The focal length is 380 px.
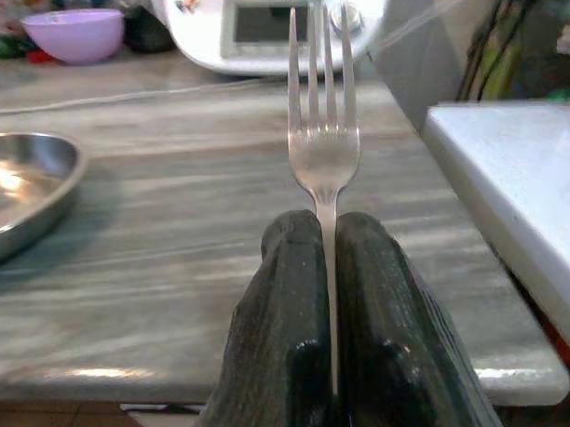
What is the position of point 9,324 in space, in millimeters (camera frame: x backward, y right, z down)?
(-176, -126, 51)

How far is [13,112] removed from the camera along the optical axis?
410 mm

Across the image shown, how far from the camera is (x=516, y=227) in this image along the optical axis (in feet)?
0.800

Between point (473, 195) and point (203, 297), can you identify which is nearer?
point (203, 297)

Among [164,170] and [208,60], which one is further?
[208,60]

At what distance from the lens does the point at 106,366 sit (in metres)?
0.157

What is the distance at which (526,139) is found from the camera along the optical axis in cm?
33.5

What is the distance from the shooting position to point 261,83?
1.526 feet

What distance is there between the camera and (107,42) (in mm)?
569

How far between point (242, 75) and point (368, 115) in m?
0.197

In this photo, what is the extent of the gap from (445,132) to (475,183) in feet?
0.270

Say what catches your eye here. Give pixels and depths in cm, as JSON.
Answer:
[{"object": "fork", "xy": [322, 126], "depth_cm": 12.9}]

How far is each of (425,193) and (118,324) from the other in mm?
199

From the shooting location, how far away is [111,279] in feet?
0.643

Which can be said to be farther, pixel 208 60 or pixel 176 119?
pixel 208 60

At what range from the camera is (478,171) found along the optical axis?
295mm

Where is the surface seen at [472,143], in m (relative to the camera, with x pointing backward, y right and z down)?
(-0.333, 0.167, -0.062)

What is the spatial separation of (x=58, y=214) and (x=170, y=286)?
0.298 ft
